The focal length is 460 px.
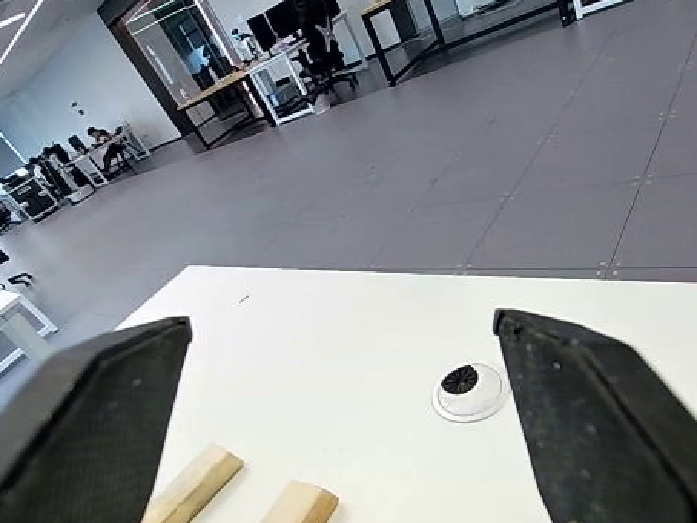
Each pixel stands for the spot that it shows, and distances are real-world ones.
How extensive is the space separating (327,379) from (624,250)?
3.846 ft

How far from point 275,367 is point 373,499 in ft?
0.656

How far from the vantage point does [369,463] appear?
0.315 meters

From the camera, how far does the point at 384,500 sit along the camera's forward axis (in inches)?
11.34

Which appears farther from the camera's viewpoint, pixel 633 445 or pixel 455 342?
pixel 455 342

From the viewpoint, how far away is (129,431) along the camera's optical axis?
7.4 cm

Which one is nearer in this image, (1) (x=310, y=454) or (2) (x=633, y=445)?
(2) (x=633, y=445)

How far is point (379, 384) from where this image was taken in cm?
37.4

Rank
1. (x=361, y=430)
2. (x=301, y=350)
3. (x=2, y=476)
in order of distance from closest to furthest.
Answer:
(x=2, y=476) → (x=361, y=430) → (x=301, y=350)

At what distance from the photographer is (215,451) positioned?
1.258 feet

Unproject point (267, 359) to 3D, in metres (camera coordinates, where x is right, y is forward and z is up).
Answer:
(-0.084, 0.485, -0.104)

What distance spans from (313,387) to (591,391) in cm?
36.5

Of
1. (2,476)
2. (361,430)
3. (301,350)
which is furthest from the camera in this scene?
(301,350)

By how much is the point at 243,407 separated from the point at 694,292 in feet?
1.224

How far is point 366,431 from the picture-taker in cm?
34.0

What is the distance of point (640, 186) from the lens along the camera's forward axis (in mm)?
1443

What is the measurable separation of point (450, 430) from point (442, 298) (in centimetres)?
14.1

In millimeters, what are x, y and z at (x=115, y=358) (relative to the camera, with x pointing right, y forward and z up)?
(-36, 72, -15)

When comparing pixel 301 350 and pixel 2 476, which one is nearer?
pixel 2 476

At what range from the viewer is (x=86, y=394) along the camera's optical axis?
0.065m

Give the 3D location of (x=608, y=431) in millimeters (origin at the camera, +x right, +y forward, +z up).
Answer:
(35, 62, -23)

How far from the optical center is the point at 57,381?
0.065 meters
